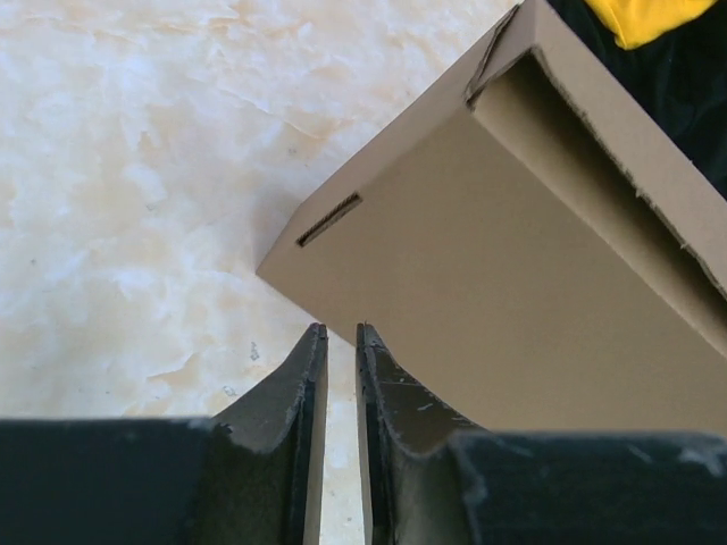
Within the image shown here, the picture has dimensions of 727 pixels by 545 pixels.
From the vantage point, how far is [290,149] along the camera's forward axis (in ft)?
1.05

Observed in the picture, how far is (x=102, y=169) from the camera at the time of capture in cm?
25.7

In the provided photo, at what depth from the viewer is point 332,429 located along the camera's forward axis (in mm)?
284

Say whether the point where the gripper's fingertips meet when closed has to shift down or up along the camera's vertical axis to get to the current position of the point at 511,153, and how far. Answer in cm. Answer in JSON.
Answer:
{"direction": "up", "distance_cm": 5.4}

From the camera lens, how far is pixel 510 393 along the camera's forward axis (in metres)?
0.25

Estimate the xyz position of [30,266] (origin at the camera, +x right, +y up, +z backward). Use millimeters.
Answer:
(-161, 3, -228)

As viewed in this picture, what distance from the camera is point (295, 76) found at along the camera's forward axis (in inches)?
13.41

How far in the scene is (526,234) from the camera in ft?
0.54

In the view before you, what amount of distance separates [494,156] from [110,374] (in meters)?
0.20

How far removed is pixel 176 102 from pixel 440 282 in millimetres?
198

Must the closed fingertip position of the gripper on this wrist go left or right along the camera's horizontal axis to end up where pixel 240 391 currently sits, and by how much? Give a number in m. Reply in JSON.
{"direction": "left", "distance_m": 0.060}

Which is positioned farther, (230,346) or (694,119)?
(694,119)

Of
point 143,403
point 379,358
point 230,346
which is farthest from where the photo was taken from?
point 230,346

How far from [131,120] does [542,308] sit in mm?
239

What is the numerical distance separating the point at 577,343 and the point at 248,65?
26.4 centimetres

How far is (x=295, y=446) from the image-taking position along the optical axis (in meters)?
0.07

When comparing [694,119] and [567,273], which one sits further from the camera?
[694,119]

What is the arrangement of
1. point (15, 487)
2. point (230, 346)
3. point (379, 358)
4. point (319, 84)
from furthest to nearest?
point (319, 84) → point (230, 346) → point (379, 358) → point (15, 487)

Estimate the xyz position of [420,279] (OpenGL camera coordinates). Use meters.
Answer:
(0.024, -0.003, -0.210)

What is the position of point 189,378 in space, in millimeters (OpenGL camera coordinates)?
(-91, -55, -251)

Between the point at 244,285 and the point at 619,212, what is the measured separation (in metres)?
0.20

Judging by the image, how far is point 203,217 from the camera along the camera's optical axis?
0.28 meters

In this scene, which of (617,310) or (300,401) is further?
(617,310)

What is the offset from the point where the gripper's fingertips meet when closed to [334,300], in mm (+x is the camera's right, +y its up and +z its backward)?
(-9, 4, -114)

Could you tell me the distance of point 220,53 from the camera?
1.031 feet

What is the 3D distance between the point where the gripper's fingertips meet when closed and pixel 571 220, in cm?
7.9

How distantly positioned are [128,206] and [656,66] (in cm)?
54.0
